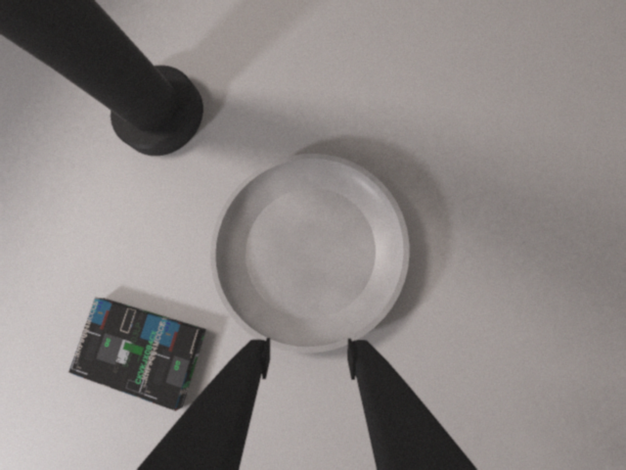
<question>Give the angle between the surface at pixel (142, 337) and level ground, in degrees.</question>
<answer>0 deg</answer>
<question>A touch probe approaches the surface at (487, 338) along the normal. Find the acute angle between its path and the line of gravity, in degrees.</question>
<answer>0 deg</answer>
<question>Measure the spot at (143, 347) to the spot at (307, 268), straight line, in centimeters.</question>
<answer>15.6 cm</answer>
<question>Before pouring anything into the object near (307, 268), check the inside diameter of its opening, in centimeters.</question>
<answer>15.9 cm</answer>
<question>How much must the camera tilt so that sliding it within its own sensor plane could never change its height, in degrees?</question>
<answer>14 deg</answer>
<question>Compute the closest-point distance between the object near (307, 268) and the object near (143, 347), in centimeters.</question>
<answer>3.0 cm</answer>
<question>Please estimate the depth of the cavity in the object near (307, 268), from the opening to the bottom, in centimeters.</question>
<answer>1.6 cm</answer>
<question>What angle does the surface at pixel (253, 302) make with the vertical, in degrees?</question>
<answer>64 deg</answer>
